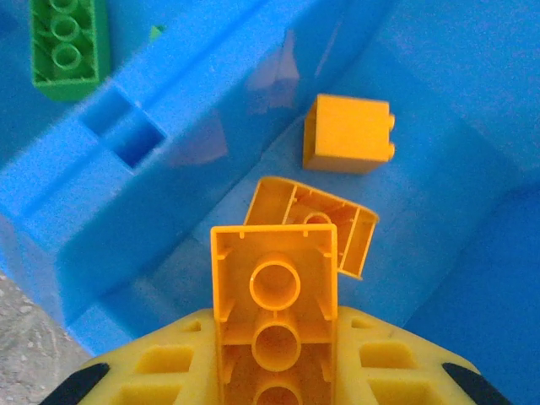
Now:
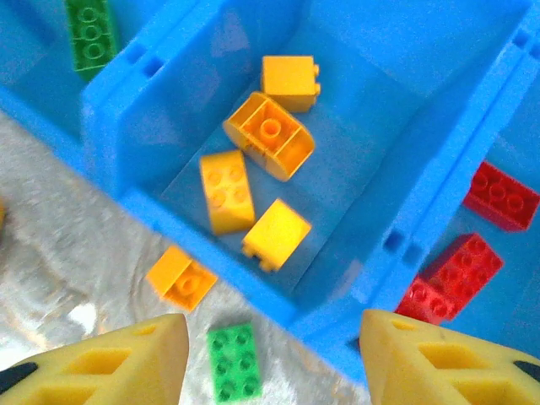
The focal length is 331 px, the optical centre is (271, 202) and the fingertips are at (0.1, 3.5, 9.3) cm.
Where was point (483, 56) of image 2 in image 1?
out of view
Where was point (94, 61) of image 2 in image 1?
[66, 72]
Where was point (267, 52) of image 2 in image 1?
[320, 88]
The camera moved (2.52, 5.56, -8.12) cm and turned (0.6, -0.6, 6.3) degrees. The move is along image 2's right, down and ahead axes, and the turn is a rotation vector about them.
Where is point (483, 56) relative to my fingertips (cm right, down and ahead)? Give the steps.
In image 1: out of view, so can't triangulate
Estimated depth ≈ 20.2 cm
Right of the camera ≈ 13.2 cm
Down from the camera ≈ -9.0 cm
From the fingertips = (right, down, depth) - fingertips = (13.2, -9.0, 20.2) - (0.1, 3.5, 9.3) = (13.1, -12.5, 10.9) cm
Is that point where the fingertips would close? no
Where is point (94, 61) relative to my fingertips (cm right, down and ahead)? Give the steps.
In image 1: (66, 72)
Lens distortion: small
With the camera's turn undone = (66, 72) rotated by (-0.6, 0.6, -6.3) degrees = (59, 100)
Parallax in y = 100 - 61 = 39 px
Pixels from centre = 100 - 202 = -102 px
Depth = (focal length × move down - pixels from centre × move ahead) / parallax = (331 × 5.56 - (-102) × (-8.12)) / 39 = (1840.36 - 828.24) / 39 = 1012.12 / 39 = 26.0 cm
Right of the camera ≈ -14.2 cm
Down from the camera ≈ -11.3 cm
From the fingertips = (right, down, depth) - fingertips = (-14.2, -11.3, 26.0) - (0.1, 3.5, 9.3) = (-14.3, -14.8, 16.7) cm
Is that point where the fingertips would close? no
